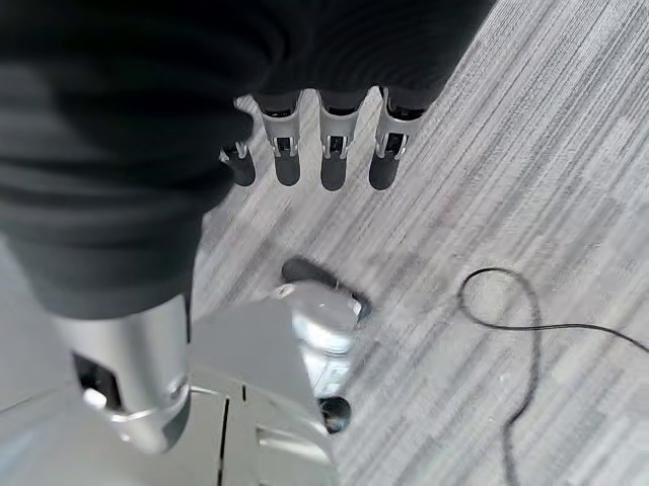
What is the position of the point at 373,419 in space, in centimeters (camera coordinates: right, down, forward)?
(12.2, 31.0, 61.5)

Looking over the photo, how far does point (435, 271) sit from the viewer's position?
1.941 feet

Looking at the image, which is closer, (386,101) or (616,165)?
(386,101)

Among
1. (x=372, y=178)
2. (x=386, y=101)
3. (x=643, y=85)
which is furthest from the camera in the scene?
(x=643, y=85)

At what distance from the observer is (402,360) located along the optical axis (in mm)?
605

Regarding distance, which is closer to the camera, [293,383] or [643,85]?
[293,383]

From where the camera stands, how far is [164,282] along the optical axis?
6.1cm

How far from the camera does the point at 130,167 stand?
47mm

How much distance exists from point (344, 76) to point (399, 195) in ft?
1.787

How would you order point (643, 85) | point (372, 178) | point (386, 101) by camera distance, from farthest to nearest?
point (643, 85)
point (372, 178)
point (386, 101)

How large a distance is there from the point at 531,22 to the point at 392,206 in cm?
39.5

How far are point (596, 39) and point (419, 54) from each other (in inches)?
29.55

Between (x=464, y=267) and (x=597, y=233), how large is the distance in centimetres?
23.0

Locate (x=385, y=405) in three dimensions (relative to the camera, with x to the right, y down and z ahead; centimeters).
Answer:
(14.5, 28.2, 61.1)

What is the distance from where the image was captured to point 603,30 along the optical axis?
1.797ft

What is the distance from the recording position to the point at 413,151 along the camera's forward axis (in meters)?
0.587

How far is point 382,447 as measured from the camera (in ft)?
2.017

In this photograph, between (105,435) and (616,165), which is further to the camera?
(616,165)

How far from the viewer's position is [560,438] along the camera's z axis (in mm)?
577

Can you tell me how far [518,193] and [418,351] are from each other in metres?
0.336

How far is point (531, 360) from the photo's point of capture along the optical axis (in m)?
0.580

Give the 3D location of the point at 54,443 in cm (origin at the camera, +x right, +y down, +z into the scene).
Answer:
(-10.0, 7.3, 12.5)

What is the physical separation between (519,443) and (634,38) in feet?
2.452
